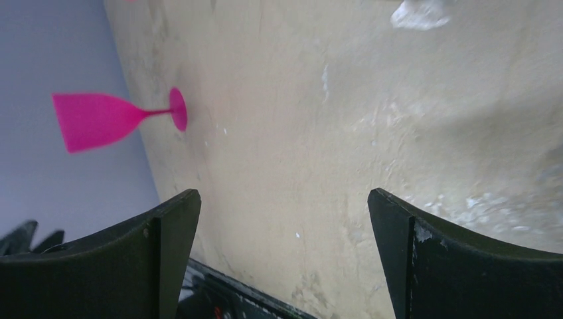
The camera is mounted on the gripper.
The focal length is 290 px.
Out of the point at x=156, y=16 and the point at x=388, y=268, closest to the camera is the point at x=388, y=268.
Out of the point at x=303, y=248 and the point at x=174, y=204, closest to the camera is the point at x=174, y=204.
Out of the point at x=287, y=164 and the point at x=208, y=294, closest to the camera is the point at x=287, y=164.
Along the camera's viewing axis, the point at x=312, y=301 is 31.4 cm out.
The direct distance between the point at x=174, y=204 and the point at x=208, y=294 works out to 52.1 cm.
